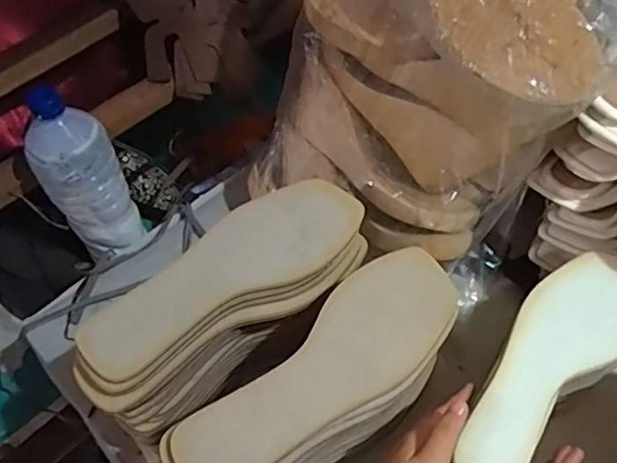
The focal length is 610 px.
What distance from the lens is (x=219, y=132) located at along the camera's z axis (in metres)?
0.951

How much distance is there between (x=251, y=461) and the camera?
383 millimetres

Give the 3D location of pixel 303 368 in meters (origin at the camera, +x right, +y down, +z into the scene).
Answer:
(-0.004, 0.097, 0.420)

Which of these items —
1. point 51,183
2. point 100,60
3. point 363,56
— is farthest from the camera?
point 100,60

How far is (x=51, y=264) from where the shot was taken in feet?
2.732

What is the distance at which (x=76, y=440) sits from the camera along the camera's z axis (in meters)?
1.084

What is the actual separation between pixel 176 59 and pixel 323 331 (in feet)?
1.599

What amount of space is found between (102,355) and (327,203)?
8.33 inches

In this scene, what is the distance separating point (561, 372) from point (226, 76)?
557 mm

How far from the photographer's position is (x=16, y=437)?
743 mm

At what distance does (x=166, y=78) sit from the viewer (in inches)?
30.66

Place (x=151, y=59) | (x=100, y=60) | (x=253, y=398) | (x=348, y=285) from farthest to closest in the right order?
(x=100, y=60) → (x=151, y=59) → (x=348, y=285) → (x=253, y=398)

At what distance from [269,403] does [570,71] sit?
312mm

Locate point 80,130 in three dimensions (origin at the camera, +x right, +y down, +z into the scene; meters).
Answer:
(-0.238, -0.104, 0.643)

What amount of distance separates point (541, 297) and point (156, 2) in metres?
0.609

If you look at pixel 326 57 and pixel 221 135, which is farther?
pixel 221 135

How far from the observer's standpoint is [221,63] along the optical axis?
779 millimetres

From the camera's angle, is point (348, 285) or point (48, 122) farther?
point (48, 122)

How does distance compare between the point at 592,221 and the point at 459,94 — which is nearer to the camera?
the point at 459,94

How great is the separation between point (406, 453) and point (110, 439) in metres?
0.305

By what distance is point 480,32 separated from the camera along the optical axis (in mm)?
443

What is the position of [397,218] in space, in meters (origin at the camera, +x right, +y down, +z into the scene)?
(0.083, -0.012, 0.560)

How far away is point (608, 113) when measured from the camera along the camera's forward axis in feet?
1.541
